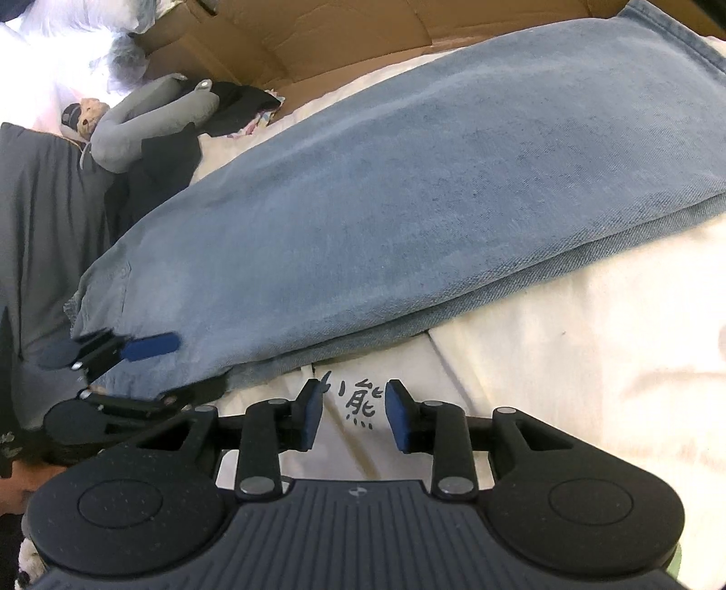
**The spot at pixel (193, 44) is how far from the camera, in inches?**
17.1 inches

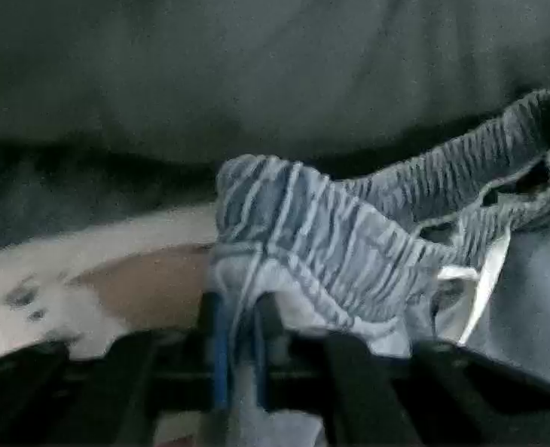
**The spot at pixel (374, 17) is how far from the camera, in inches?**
10.7 inches

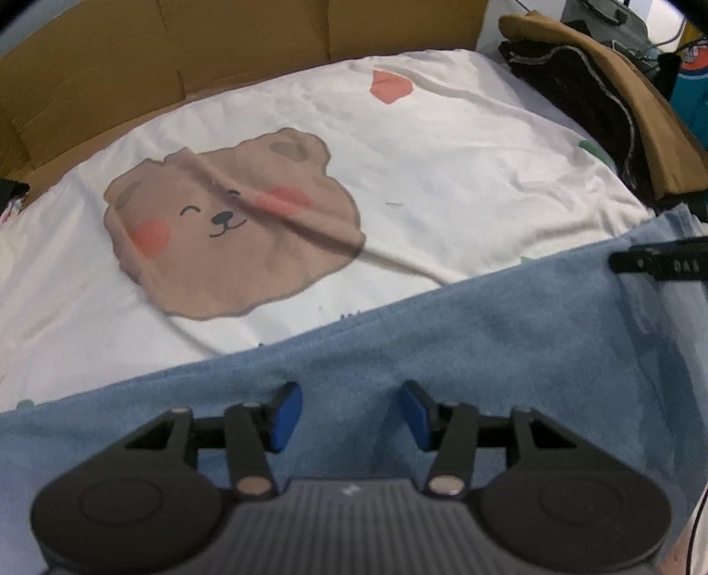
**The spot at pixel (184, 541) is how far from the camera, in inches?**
1.6 inches

